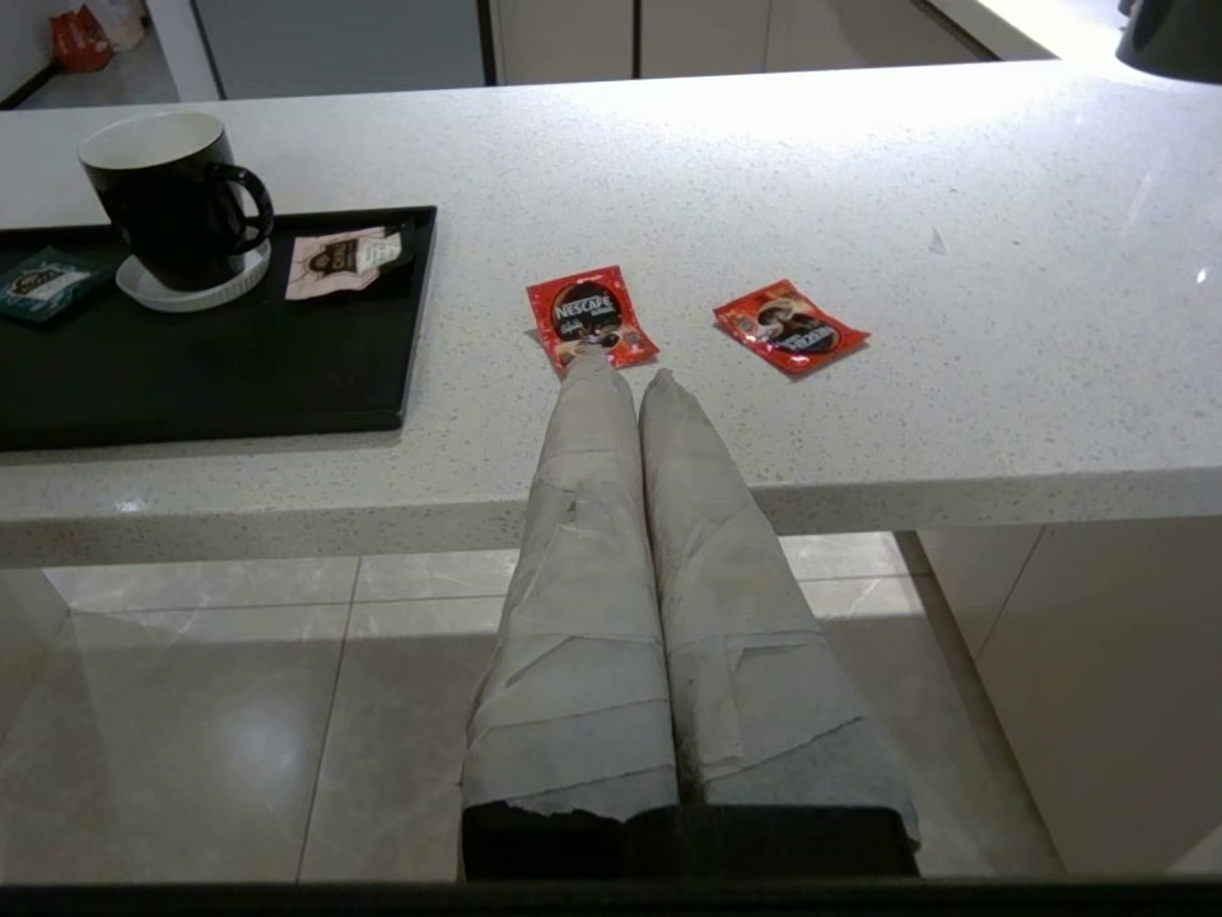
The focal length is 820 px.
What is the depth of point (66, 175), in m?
0.736
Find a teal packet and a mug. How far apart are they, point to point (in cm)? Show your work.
Teal packet: at (55, 278), depth: about 57.8 cm
Mug: at (168, 180), depth: about 50.3 cm
Difference across the image: about 12.7 cm
Depth difference = 57.8 - 50.3 = 7.5 cm
Distance = sqrt(difference across the image^2 + depth difference^2) = sqrt(12.7^2 + 7.5^2) = 14.7 cm
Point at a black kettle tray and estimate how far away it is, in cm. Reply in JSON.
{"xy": [270, 364], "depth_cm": 50.9}
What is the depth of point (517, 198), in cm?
66.4
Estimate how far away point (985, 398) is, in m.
0.465
